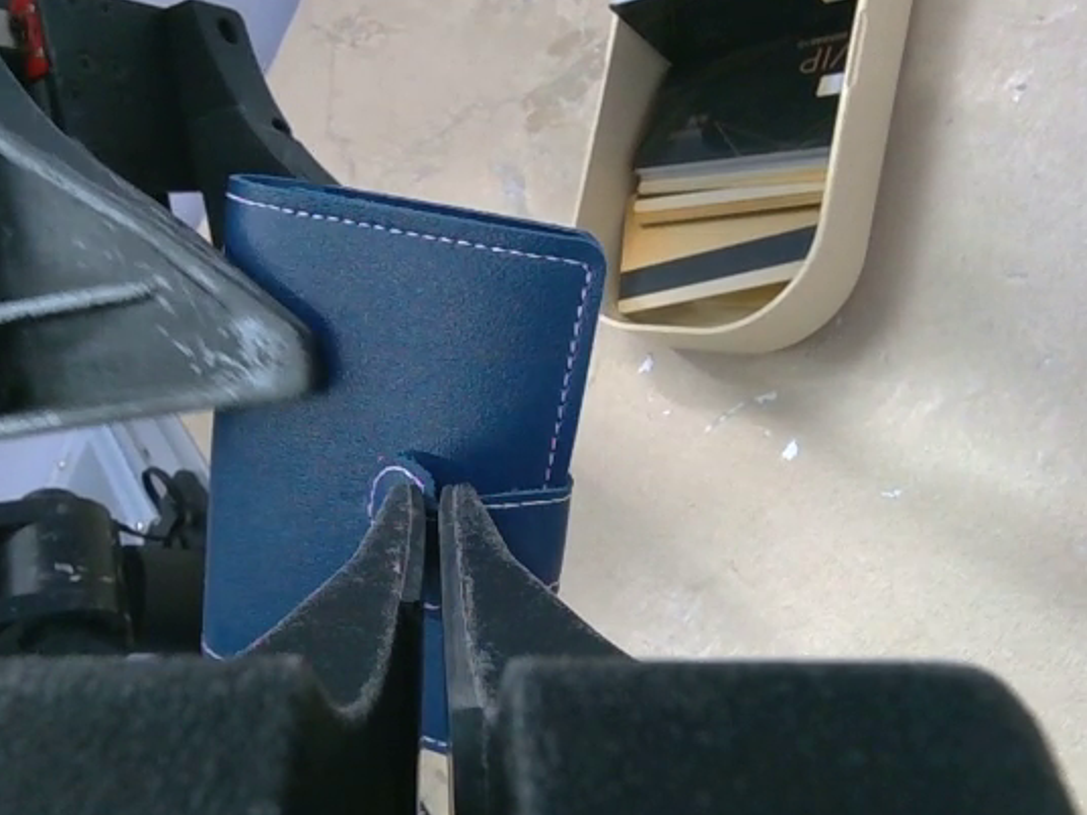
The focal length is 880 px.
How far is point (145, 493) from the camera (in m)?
0.623
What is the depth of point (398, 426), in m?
0.156
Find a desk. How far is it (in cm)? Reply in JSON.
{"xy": [1069, 418], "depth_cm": 25.3}
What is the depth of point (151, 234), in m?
0.159
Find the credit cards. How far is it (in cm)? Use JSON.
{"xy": [743, 102], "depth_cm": 32.3}
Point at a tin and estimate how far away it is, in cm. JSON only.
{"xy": [850, 153], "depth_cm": 27.5}
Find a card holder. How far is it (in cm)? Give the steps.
Position in the image: (418, 357)
Edge pixels: (219, 413), (574, 434)
Apparent size = sqrt((574 - 219)**2 + (434 - 413)**2) = 356 px
Real size ~ 6.6 cm
Distance from the camera = focal length * real size / apparent size = 880 * 6.6 / 356 = 16.3 cm
